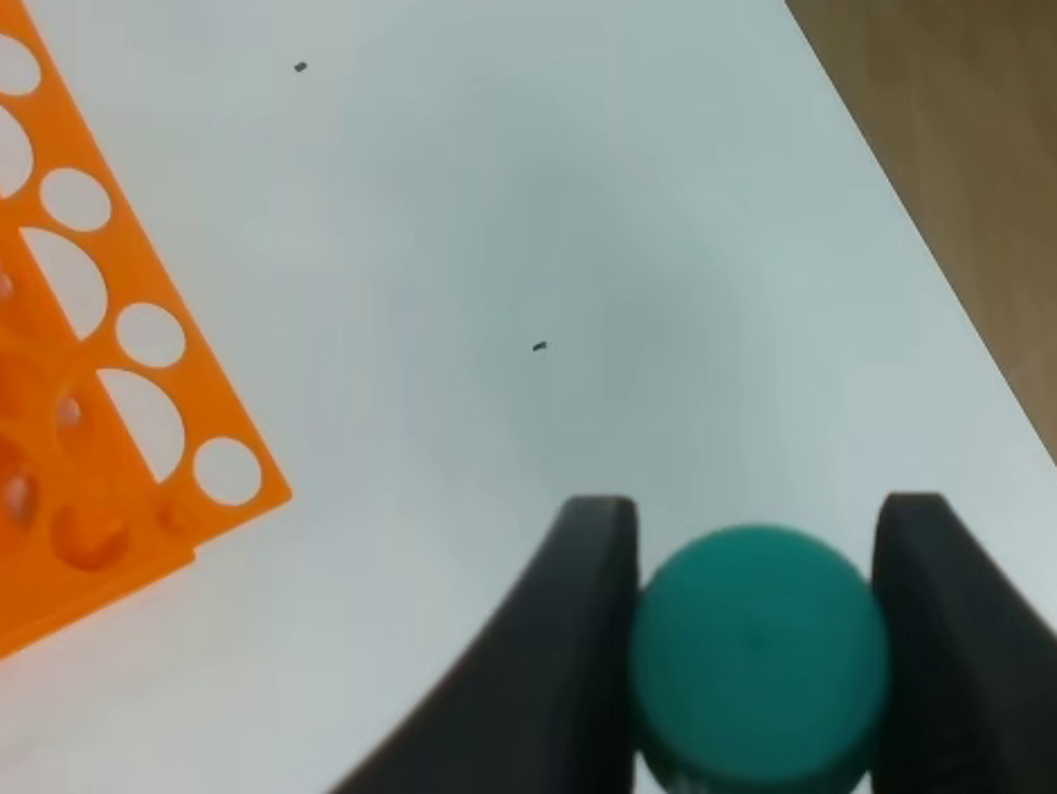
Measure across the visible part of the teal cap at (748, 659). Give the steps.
Real span ≈ 2.0 cm
Edge pixels: (633, 659), (889, 659)
Apparent span = 889 − 633 = 256 px
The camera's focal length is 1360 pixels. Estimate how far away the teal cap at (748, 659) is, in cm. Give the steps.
Depth = focal length × real span ÷ apparent span = 1360 × 2.0 ÷ 256 = 10.6 cm
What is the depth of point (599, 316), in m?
0.517
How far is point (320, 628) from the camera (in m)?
0.373
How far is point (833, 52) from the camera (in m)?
2.497
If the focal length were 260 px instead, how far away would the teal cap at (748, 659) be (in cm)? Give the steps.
Depth = focal length × real span ÷ apparent span = 260 × 2.0 ÷ 256 = 2.0 cm
